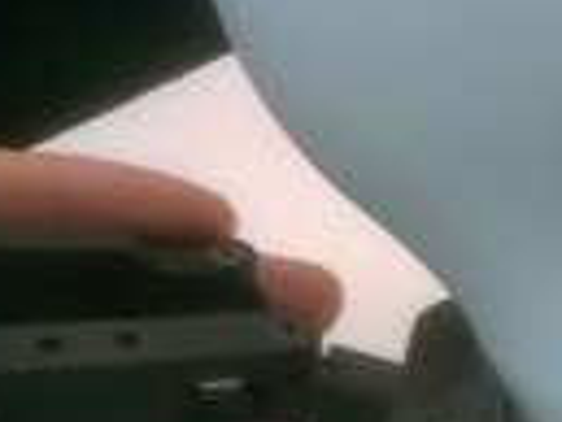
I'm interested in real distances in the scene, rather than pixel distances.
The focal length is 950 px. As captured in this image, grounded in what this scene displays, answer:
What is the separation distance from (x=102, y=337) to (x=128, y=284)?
0.074ft

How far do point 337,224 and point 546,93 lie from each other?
10.60 inches

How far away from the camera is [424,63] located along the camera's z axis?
0.239ft

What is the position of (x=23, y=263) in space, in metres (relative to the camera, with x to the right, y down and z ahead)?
(-0.037, 0.008, 0.155)

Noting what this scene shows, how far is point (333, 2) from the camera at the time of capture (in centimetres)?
7.5

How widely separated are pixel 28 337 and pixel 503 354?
0.078 m

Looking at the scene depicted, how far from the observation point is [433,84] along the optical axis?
2.89 inches

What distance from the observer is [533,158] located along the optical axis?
0.073 meters

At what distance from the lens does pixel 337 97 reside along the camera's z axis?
0.259 feet

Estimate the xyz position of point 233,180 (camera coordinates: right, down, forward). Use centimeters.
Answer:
(-1.6, -1.1, 38.5)

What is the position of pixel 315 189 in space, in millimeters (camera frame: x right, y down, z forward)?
(14, -8, 362)

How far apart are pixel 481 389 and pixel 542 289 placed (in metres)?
0.010

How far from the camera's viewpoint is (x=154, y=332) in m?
0.139

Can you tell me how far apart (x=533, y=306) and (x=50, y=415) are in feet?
0.249

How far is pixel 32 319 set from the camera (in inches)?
6.10

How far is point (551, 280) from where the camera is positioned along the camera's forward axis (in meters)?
0.076

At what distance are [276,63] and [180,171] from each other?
32.4 cm

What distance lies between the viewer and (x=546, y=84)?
0.228 ft
